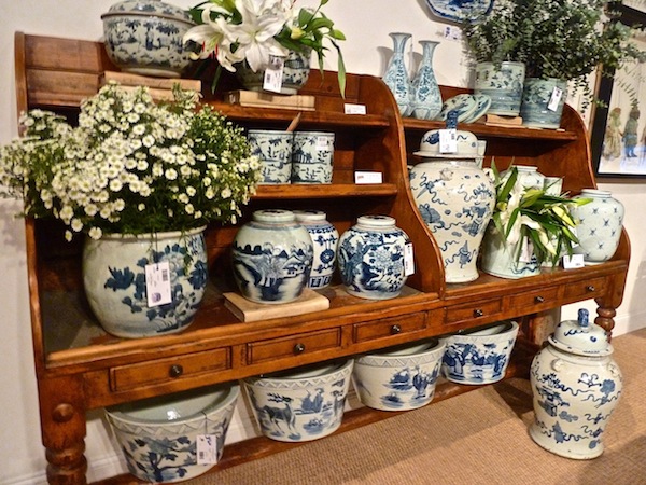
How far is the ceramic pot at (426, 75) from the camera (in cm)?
189.6
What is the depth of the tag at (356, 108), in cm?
167.8
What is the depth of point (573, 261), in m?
2.00
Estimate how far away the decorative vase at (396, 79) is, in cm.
206.0
